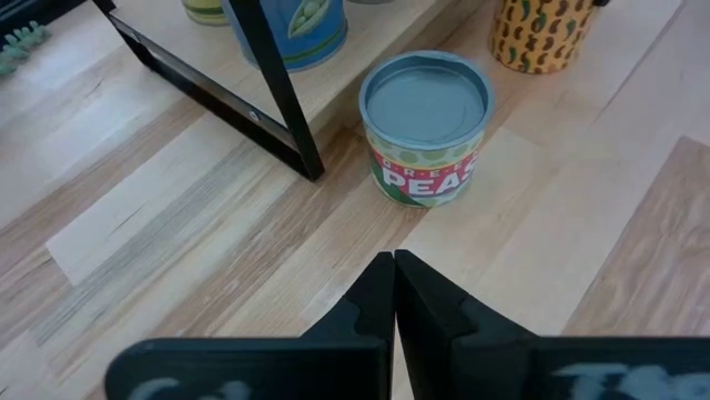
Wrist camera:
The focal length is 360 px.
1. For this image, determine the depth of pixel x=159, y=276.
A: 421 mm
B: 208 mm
B
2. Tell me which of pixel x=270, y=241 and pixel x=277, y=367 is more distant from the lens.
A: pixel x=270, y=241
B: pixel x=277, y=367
A
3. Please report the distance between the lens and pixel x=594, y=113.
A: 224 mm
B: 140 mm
A
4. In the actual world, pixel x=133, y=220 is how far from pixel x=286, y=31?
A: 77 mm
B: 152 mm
B
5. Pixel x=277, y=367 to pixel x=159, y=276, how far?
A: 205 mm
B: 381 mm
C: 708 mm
A
